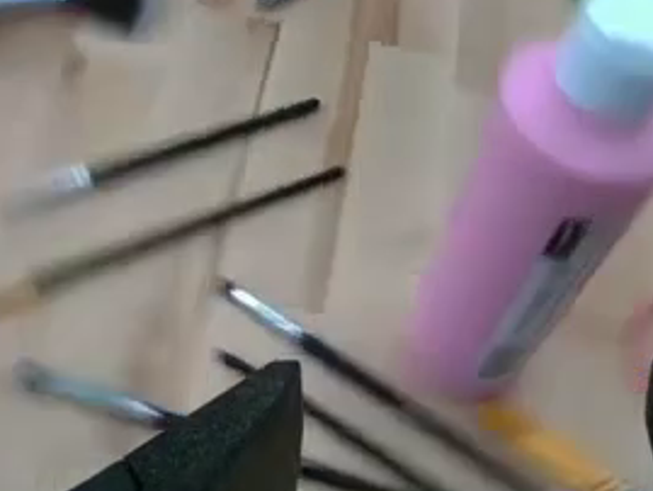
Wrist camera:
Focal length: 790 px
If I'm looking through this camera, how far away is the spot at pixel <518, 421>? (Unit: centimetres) The estimated depth of the spot at pixel <518, 421> from the camera is 28.5 centimetres.
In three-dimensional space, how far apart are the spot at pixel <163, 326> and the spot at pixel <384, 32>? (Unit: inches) The 3D distance between the spot at pixel <163, 326> and the spot at pixel <384, 32> comes to 7.5 inches.
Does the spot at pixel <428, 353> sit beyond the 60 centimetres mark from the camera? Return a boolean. False
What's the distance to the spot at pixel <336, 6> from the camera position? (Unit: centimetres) The z-distance from the camera to the spot at pixel <336, 6> is 40.3 centimetres.
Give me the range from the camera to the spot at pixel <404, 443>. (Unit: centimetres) Along the camera's viewing axis, the spot at pixel <404, 443> is 27.9 centimetres out.
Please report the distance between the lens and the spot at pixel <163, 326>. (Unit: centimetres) The camera sees the spot at pixel <163, 326> at a depth of 29.5 centimetres.
